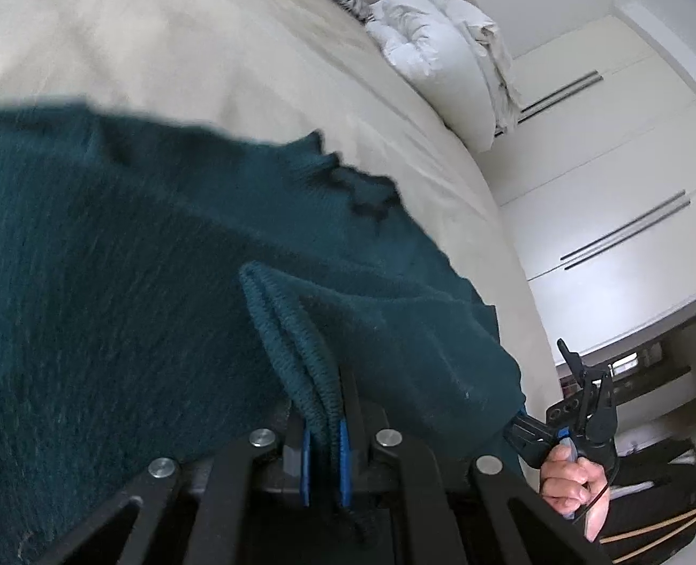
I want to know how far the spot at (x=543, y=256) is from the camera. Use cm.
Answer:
156.3cm
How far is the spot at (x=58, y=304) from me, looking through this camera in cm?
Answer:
6.1cm
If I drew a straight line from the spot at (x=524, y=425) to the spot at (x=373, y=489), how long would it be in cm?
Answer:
37.5cm
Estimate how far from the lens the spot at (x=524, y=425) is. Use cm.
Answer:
34.0cm
